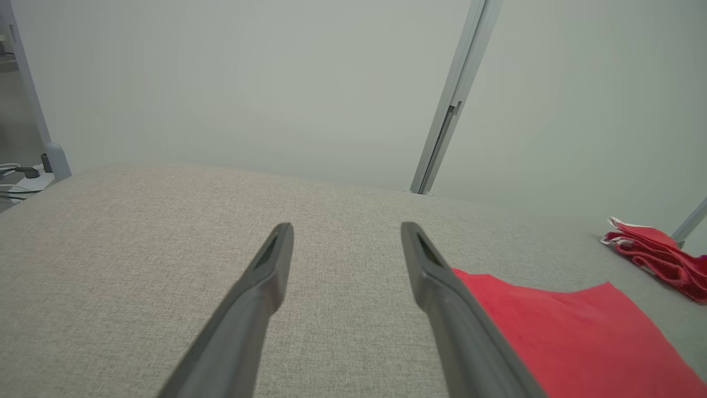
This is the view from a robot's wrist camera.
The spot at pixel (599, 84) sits 68.1 cm from the camera.
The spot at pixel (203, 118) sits 67.2 cm from the camera.
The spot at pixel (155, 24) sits 56.3 cm from the camera.
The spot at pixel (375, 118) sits 69.8 cm from the camera.
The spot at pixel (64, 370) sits 15.8 cm from the camera.
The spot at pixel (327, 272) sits 26.2 cm from the camera.
